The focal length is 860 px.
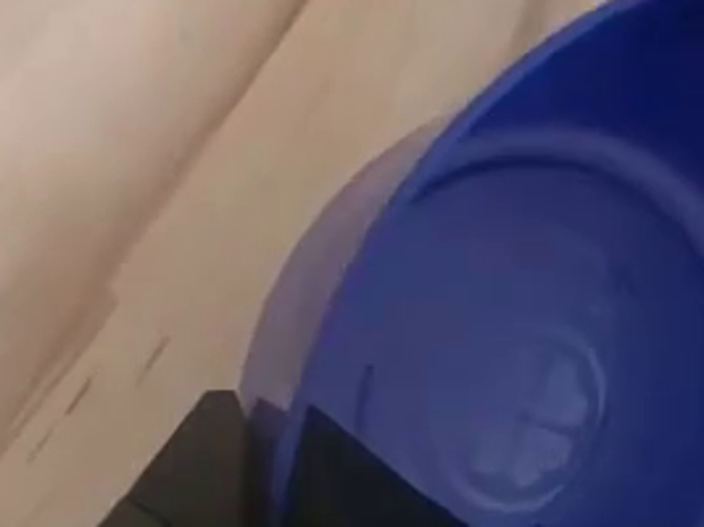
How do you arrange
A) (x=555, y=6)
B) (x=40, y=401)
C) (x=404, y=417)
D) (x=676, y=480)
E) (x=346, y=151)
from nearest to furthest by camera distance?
(x=404, y=417) → (x=676, y=480) → (x=40, y=401) → (x=346, y=151) → (x=555, y=6)

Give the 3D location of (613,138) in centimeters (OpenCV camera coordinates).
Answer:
(3.9, -1.9, 14.2)

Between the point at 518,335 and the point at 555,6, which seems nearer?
the point at 518,335

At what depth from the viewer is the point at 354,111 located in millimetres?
273

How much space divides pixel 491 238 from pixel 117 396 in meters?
0.108

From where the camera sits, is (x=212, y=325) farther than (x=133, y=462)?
Yes

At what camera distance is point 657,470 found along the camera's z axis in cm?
15.7

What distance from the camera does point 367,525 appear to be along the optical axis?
2.81 inches

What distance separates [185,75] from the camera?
242 mm

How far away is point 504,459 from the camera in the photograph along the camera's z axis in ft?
0.469

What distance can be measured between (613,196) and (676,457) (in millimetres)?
47

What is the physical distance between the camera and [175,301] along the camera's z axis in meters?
0.220

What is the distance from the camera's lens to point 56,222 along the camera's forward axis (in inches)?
8.15

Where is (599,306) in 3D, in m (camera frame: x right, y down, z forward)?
(0.039, 0.007, 0.149)

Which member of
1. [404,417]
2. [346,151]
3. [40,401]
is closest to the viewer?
[404,417]

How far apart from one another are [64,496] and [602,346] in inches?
4.72

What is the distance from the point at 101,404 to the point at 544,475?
106 millimetres

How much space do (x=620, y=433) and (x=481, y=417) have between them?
0.091 ft

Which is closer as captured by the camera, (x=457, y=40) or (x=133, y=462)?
(x=133, y=462)

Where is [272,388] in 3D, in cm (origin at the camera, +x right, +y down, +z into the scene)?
(-0.9, 1.4, 9.4)

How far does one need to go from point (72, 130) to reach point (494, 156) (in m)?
0.126

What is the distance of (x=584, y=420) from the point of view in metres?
0.150

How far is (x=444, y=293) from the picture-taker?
0.443 feet
